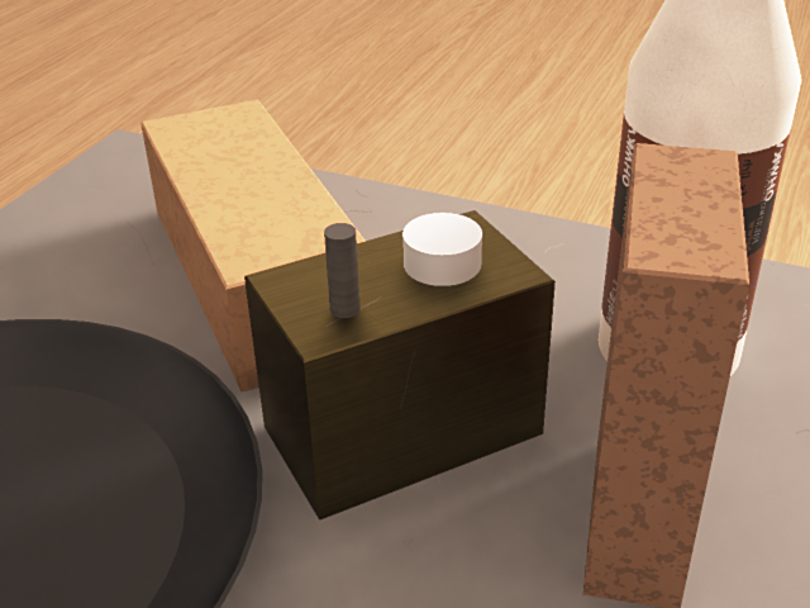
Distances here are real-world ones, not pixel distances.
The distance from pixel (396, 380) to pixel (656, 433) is 0.08 metres.
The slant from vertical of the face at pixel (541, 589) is 90 degrees.
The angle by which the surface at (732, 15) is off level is 68 degrees.
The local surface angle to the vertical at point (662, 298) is 0 degrees.
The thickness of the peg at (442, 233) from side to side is 0.02 metres.
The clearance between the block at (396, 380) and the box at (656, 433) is 0.02 metres.
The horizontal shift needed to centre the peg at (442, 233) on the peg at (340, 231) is 0.04 metres.
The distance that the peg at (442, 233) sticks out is 0.01 metres.
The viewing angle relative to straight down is 54 degrees.
